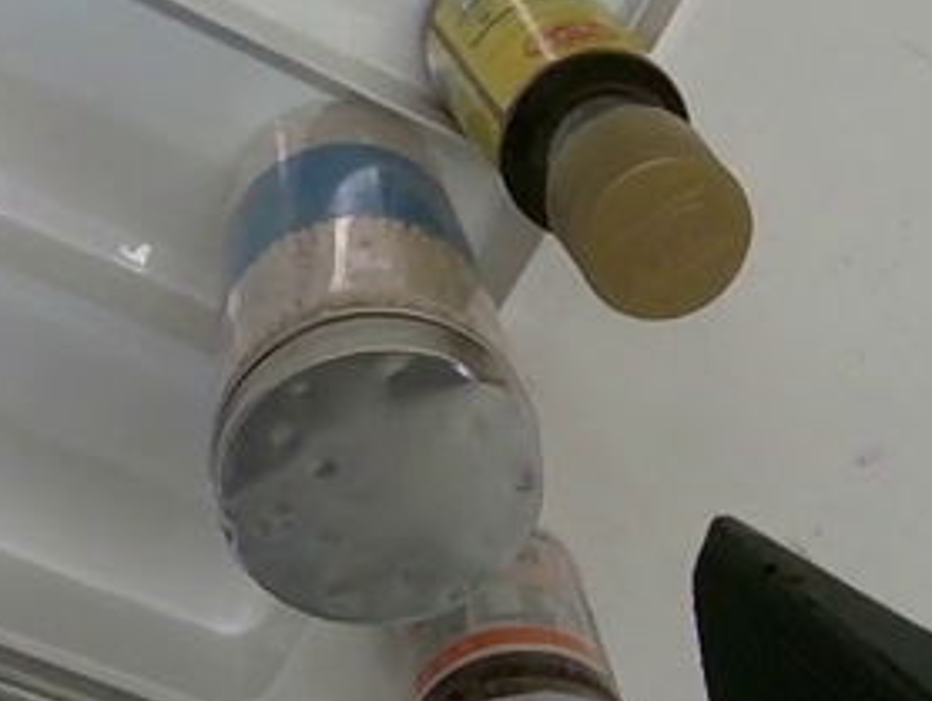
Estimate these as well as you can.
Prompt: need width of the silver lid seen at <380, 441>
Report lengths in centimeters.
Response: 5.5 centimeters

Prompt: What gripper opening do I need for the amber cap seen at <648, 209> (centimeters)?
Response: Something like 2.6 centimeters.

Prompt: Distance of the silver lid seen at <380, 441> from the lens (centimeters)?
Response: Around 21.8 centimeters.

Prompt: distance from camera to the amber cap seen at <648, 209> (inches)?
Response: Looks like 8.0 inches.

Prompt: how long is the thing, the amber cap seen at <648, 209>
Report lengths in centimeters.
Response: Roughly 3.9 centimeters.

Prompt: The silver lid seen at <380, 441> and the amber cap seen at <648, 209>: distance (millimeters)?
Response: About 57 millimeters, straight-line.

